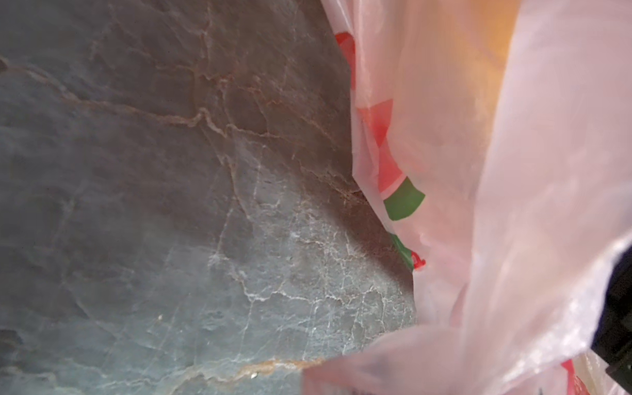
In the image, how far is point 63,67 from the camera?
0.117 meters

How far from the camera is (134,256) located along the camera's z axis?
5.25 inches

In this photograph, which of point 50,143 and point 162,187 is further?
point 162,187

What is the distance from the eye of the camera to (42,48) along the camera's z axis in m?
0.113

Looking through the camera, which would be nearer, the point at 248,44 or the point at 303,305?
the point at 248,44

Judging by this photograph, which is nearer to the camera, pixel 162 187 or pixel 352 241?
pixel 162 187

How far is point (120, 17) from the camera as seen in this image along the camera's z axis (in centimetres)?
12.4

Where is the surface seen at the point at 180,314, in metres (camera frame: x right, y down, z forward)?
(-0.049, 0.041, 0.145)

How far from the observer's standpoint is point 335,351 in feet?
0.649

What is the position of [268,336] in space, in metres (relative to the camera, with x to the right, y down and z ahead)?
(-0.020, 0.059, 0.170)

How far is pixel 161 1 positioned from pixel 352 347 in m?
0.183

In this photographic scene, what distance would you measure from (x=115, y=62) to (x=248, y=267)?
88 millimetres

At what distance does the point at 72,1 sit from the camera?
0.383 ft

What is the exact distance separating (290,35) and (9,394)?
0.500 feet

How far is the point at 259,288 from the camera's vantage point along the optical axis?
0.542 feet

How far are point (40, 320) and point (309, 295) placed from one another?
10.2 centimetres

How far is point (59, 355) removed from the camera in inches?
4.84

